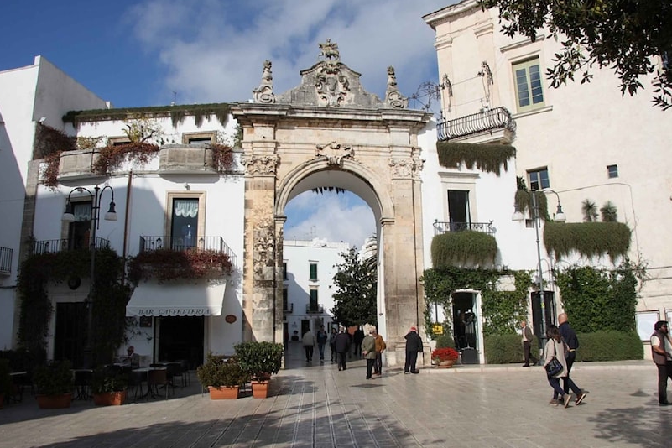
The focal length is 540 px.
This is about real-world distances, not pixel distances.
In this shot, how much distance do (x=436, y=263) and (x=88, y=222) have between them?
13.2 meters

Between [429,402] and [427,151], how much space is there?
12.6 metres

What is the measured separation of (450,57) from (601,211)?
1113 cm

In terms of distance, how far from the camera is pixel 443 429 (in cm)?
800

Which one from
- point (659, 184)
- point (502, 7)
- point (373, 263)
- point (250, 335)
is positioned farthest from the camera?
point (373, 263)

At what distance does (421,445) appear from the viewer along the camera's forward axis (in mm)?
7005

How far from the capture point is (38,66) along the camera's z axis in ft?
71.9

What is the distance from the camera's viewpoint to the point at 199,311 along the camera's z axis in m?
17.9

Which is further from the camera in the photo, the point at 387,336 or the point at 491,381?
the point at 387,336

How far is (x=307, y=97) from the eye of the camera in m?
21.1

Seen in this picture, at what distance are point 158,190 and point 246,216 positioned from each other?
11.1 ft

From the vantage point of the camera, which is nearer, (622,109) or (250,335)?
(250,335)

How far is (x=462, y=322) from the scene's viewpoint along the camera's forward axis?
822 inches

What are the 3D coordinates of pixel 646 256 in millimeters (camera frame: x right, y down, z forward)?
(12623, 1312, 22091)

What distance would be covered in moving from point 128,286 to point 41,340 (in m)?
3.66

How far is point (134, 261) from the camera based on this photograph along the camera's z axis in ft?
61.9

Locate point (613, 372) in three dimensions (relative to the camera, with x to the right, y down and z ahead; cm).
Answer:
(825, 442, 1615)

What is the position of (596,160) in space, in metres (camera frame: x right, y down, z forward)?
(11.61, -2.82, 24.14)

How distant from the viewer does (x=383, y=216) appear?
20467 millimetres

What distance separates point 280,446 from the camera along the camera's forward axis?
23.7ft

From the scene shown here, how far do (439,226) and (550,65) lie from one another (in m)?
10.6

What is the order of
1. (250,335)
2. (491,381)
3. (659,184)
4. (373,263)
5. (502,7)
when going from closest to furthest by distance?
1. (502,7)
2. (491,381)
3. (250,335)
4. (659,184)
5. (373,263)
